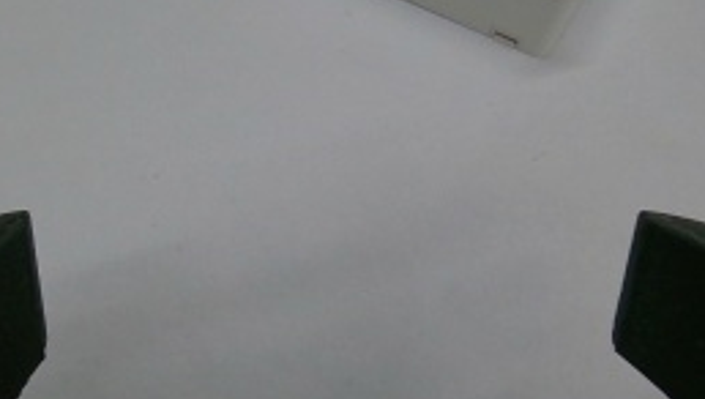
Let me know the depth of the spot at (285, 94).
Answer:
roughly 17.9 centimeters
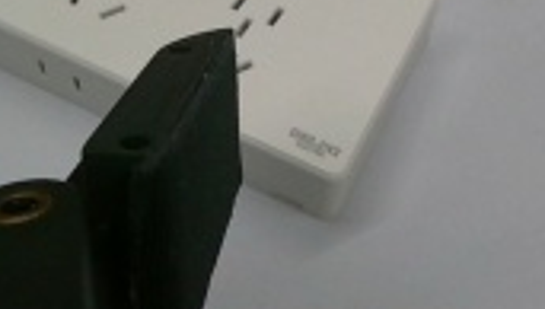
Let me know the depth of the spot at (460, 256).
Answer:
roughly 20.4 centimeters
